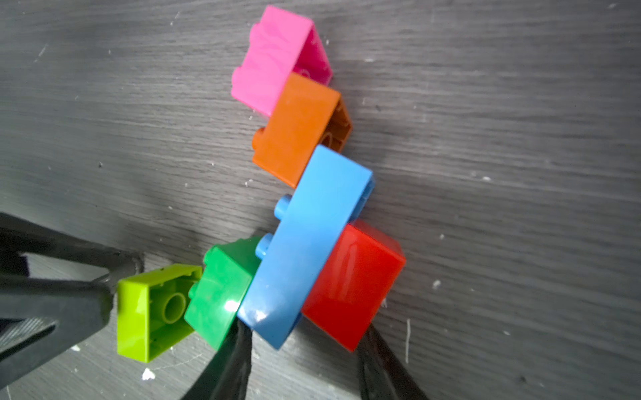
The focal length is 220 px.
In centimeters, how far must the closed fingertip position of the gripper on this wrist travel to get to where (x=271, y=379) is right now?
3.8

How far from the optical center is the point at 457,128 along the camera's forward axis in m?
0.08

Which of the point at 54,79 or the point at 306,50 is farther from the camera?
the point at 54,79

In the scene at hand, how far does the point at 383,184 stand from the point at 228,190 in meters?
0.08

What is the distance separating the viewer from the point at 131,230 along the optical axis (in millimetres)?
143

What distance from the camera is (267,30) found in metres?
0.08

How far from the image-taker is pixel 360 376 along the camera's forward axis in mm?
83

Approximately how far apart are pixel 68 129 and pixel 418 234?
24.3cm

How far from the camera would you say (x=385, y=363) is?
68 millimetres

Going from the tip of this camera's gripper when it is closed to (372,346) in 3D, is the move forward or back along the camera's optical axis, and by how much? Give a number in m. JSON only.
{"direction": "back", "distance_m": 0.020}

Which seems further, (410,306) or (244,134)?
(244,134)

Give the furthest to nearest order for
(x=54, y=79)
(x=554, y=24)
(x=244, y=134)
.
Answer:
(x=54, y=79)
(x=244, y=134)
(x=554, y=24)

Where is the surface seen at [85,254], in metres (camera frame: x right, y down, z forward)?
(-0.122, 0.027, 0.122)

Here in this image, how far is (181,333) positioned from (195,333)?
19 mm

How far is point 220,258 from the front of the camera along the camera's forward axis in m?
0.08

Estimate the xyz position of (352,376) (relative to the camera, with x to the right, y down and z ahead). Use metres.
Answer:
(0.019, 0.070, 0.096)

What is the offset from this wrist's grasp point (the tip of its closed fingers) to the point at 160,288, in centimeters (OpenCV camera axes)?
(-6.7, -1.4, 0.6)

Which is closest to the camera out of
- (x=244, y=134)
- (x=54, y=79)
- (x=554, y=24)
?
(x=554, y=24)

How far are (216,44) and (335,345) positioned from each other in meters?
0.15

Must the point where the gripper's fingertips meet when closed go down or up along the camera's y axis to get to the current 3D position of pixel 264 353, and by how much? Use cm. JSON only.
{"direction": "down", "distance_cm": 1.9}

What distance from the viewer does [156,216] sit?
13.5 cm

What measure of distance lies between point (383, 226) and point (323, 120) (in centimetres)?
4.7

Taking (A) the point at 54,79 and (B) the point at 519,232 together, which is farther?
(A) the point at 54,79

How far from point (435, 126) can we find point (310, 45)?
5.4 centimetres

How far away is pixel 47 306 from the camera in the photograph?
0.264 ft

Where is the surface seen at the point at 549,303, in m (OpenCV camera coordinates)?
(0.080, 0.032, 0.075)

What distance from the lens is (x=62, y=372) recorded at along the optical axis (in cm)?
16.8
